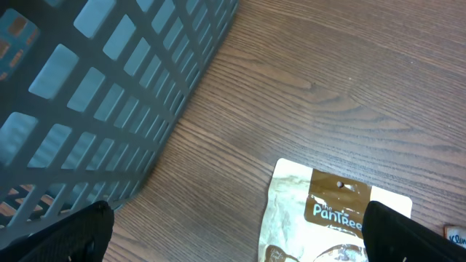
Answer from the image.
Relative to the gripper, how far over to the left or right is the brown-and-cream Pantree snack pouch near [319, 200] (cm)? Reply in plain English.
Lining my fingers up with the brown-and-cream Pantree snack pouch near [319, 200] takes a sideways move of 9.6 centimetres to the right.
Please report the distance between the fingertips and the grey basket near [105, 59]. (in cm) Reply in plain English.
The distance from the fingertips to the grey basket near [105, 59] is 11.6 centimetres.
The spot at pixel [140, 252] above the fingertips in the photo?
No.
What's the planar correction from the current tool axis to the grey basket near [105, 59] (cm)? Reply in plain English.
To center the grey basket near [105, 59] on the tool axis, the gripper moves 7.5 centimetres to the left and 5.0 centimetres up.
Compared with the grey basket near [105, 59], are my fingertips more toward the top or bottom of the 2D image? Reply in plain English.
The fingertips are nearer the bottom of the 2D image than the grey basket near [105, 59].
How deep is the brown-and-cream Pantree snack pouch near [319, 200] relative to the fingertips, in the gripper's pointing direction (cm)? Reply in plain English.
Projected onto the approach axis, the distance from the fingertips to the brown-and-cream Pantree snack pouch near [319, 200] comes to 13.3 centimetres.
